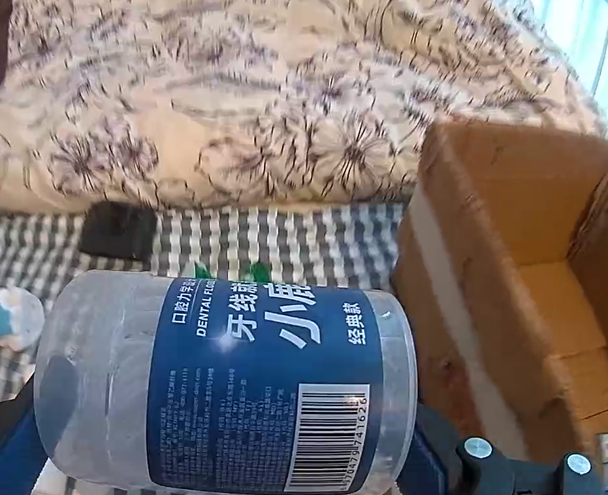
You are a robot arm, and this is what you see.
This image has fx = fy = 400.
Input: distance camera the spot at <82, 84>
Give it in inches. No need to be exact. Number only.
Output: 17
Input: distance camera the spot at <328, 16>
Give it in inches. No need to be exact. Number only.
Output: 19
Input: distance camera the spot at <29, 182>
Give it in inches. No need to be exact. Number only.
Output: 13
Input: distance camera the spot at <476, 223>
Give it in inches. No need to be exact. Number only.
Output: 7
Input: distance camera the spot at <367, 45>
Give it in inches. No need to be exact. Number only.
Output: 19
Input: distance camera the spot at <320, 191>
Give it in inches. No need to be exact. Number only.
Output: 16
